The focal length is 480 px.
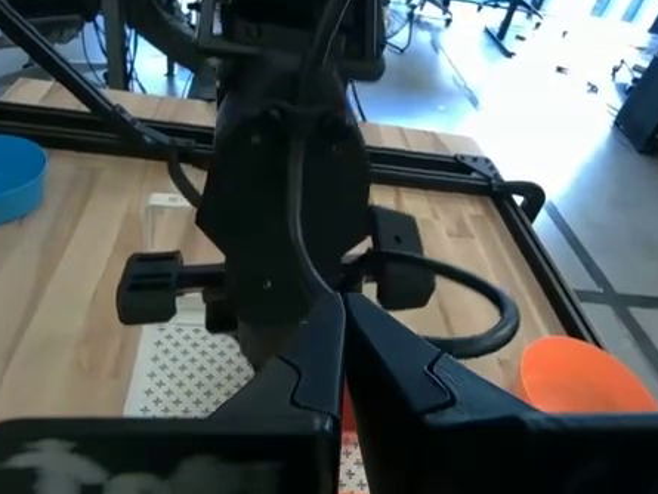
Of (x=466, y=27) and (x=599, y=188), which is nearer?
(x=599, y=188)

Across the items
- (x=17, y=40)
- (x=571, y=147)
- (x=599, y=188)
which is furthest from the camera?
(x=571, y=147)

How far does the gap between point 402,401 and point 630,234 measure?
278.8 cm

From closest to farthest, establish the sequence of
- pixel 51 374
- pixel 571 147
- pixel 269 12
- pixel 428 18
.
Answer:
pixel 269 12 < pixel 51 374 < pixel 571 147 < pixel 428 18

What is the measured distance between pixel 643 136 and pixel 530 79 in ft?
3.544

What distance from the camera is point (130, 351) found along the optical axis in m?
0.409

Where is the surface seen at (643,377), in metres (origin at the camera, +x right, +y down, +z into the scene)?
(1.086, 0.451, 1.708)

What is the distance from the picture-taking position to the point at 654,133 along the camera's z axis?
3125mm

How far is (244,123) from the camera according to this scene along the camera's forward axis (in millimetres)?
161

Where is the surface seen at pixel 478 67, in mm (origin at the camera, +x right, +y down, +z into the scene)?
(1198, -1448, 3894)

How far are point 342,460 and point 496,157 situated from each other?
267.6 centimetres

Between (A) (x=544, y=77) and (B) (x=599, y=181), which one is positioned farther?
(A) (x=544, y=77)

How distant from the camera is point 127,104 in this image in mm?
703

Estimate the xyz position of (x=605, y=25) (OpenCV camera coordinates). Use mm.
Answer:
(2588, -2074, 4550)

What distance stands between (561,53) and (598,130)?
1.539m

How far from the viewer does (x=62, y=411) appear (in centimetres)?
35.8

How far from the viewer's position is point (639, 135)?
3.217 metres

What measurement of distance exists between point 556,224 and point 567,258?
260 millimetres

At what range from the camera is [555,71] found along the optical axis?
164.89 inches

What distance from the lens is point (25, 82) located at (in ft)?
2.285

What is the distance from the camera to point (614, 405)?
44.6cm

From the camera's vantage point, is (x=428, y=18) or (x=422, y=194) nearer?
(x=422, y=194)

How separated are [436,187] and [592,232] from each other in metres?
1.997
